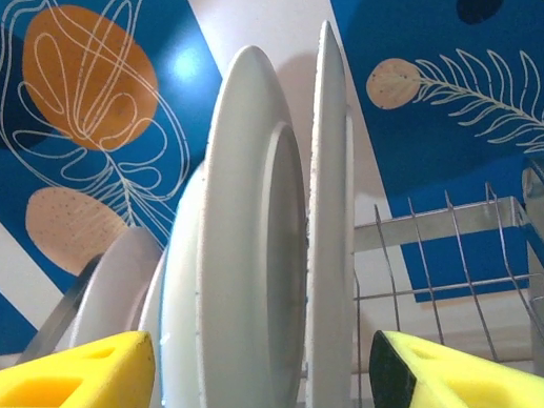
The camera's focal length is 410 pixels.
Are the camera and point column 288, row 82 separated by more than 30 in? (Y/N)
N
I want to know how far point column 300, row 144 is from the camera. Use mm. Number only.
453
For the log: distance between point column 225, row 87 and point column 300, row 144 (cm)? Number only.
30.3
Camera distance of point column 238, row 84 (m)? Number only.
0.162
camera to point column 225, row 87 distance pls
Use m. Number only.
0.154
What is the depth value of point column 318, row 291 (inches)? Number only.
4.9
